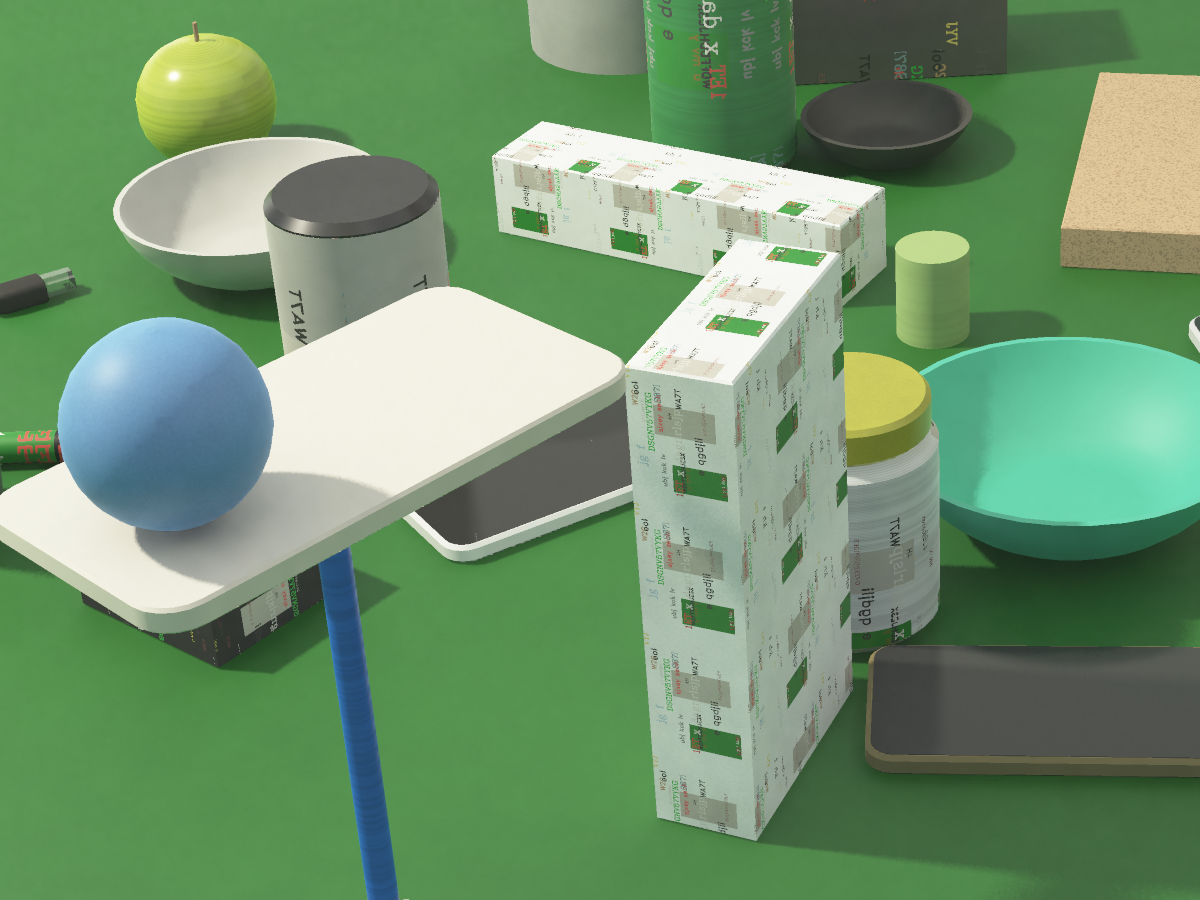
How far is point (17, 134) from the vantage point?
4.880 ft

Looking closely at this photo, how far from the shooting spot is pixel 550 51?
151.6 cm

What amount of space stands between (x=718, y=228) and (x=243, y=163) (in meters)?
0.260

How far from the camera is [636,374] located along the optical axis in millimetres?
844

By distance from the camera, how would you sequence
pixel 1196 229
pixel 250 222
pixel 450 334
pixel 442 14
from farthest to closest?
pixel 442 14 > pixel 250 222 > pixel 1196 229 > pixel 450 334

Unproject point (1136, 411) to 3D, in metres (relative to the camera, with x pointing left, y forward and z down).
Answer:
(-0.220, 1.113, -0.016)

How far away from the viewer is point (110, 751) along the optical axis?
991 mm

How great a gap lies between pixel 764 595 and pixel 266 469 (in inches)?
7.95

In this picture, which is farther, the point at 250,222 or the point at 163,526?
the point at 250,222

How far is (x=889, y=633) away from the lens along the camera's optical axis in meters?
1.003

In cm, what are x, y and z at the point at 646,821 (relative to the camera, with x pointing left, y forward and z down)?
(-1.6, 93.5, 12.8)

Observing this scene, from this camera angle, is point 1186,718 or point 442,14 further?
point 442,14

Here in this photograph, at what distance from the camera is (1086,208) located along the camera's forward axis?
1.270m

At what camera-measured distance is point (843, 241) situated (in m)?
1.232

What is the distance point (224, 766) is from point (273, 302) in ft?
1.195

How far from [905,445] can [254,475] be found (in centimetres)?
32.3

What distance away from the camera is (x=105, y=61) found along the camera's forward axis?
61.82 inches
